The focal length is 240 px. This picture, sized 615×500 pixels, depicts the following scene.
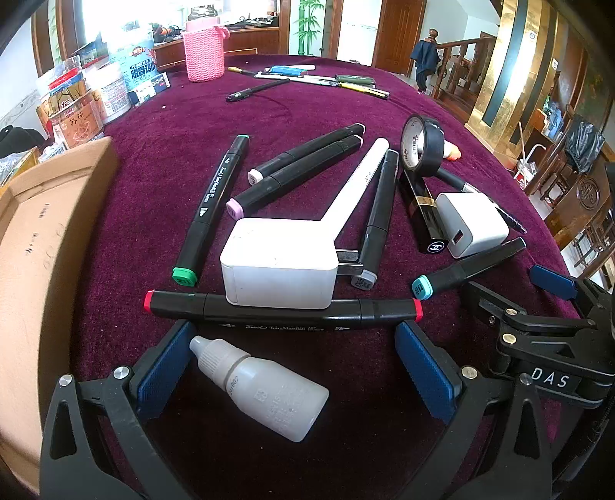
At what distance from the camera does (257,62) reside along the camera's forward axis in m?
0.43

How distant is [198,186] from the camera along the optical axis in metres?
0.17

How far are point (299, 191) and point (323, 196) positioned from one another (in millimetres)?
18

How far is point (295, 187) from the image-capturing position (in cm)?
17.5

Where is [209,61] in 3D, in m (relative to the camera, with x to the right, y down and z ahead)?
(-0.166, -0.367, 0.323)

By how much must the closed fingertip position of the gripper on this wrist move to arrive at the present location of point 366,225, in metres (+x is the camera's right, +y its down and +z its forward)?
(0.044, -0.052, 0.013)

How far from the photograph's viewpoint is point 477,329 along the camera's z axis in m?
0.11

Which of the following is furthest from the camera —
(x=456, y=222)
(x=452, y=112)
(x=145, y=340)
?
(x=452, y=112)

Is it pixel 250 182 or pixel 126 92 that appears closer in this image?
pixel 250 182

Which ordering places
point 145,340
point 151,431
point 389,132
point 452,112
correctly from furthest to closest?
point 452,112, point 389,132, point 145,340, point 151,431

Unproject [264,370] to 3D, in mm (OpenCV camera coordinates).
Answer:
(-12, 45, 82)

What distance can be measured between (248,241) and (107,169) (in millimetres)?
199

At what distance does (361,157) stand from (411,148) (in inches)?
2.18

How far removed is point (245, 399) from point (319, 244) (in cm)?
7.2

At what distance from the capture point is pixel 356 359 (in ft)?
0.35

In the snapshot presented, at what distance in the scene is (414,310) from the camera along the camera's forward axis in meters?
0.11

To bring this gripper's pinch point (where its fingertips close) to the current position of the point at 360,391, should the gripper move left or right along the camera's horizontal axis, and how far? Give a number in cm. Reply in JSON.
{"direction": "right", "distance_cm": 3.2}

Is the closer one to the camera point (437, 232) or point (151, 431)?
point (151, 431)

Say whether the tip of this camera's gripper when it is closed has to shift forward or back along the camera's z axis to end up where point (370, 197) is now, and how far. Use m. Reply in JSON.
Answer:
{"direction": "forward", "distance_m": 0.041}

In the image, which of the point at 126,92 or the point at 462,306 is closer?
the point at 462,306

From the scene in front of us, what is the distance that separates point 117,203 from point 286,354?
0.605ft

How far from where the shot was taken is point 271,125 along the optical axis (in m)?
0.24

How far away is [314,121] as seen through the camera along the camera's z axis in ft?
0.81

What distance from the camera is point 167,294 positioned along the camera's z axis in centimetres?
10.6

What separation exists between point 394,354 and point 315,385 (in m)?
0.05

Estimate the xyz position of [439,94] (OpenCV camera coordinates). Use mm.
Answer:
(1917, -2108, 2206)

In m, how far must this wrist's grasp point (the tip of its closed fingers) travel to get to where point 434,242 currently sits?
0.10
